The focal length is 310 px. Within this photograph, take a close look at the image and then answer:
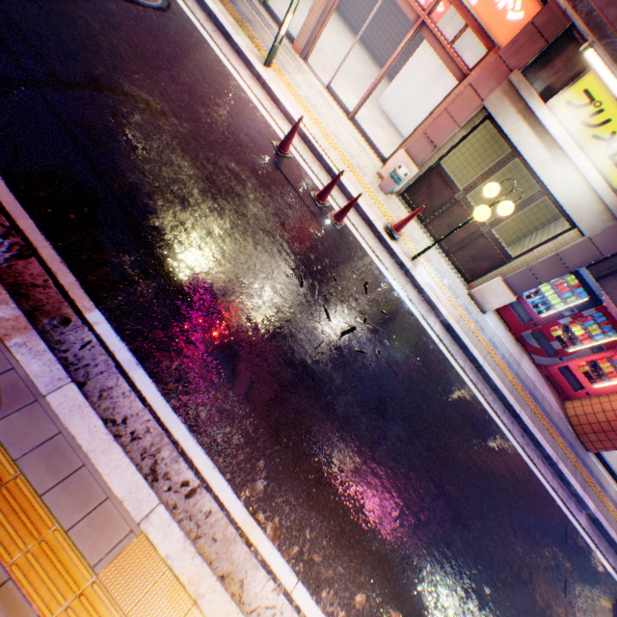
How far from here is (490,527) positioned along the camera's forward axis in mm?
5289

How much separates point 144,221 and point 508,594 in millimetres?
7877

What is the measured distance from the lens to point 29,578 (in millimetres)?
2223

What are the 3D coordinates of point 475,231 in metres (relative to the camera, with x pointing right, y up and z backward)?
(4.16, 1.90, -7.66)

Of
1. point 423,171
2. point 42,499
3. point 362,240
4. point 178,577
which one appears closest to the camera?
point 42,499

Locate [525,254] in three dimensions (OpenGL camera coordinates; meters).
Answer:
(5.10, 1.28, -7.23)

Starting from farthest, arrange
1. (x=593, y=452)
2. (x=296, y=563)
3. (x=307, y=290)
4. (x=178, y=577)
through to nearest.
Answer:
1. (x=593, y=452)
2. (x=307, y=290)
3. (x=296, y=563)
4. (x=178, y=577)

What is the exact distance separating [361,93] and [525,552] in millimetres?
12728

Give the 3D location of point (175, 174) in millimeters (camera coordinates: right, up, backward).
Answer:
(-2068, 2098, -4812)

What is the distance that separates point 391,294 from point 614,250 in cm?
443

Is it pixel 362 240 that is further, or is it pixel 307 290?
pixel 362 240

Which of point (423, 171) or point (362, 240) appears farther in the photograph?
point (423, 171)

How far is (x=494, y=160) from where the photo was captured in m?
9.16

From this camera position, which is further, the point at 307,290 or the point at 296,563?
the point at 307,290

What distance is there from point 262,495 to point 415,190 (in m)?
7.68

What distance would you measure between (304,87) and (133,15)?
12.9ft

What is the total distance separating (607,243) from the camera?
243 inches

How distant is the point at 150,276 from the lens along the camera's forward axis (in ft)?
12.8

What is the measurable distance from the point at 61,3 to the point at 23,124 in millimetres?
2969

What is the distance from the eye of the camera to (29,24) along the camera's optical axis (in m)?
4.50

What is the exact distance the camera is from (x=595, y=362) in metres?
8.09

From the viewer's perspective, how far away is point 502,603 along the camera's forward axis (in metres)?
4.74

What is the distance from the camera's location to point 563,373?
324 inches
